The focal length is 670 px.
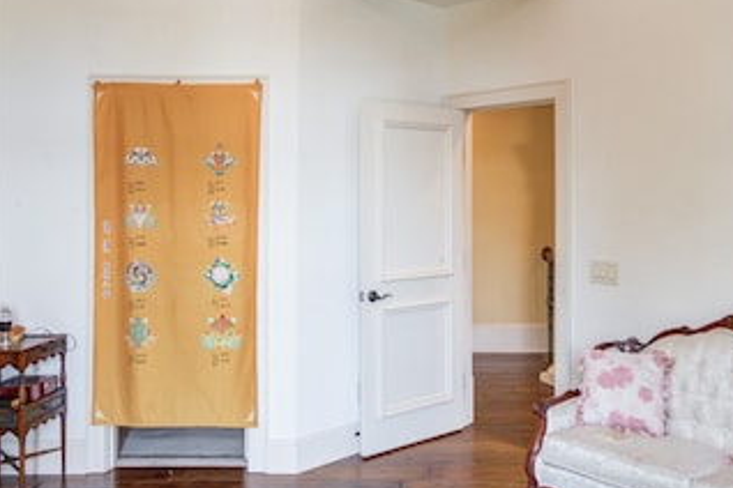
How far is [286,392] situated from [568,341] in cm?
162

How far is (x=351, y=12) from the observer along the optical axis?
3.97 meters

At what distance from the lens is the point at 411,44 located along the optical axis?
425 centimetres

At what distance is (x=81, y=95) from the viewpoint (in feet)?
12.8

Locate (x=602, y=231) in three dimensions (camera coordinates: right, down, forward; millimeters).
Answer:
(1333, -72, 3581)

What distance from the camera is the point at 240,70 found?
383cm

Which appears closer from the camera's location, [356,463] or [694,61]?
[694,61]

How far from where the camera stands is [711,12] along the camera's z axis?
9.75 ft

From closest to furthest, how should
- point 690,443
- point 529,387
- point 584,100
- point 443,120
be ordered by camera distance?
point 690,443 → point 584,100 → point 443,120 → point 529,387

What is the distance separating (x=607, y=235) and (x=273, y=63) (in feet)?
6.94

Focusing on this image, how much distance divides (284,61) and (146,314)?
1.60 meters

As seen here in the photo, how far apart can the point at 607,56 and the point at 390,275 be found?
1.82 m

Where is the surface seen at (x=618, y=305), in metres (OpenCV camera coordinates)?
(1.40, 0.33, 3.53)

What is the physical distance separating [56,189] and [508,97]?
2634mm

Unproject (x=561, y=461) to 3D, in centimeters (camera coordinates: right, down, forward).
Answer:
(88, 96, 297)

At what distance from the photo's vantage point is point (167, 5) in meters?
3.81

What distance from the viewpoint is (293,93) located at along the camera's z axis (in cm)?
383

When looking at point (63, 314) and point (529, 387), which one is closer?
point (63, 314)

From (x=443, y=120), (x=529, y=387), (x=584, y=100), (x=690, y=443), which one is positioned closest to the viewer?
(x=690, y=443)

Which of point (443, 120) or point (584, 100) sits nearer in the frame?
point (584, 100)

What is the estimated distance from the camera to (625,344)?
3244mm

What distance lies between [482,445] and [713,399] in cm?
169

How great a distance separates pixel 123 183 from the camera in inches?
154
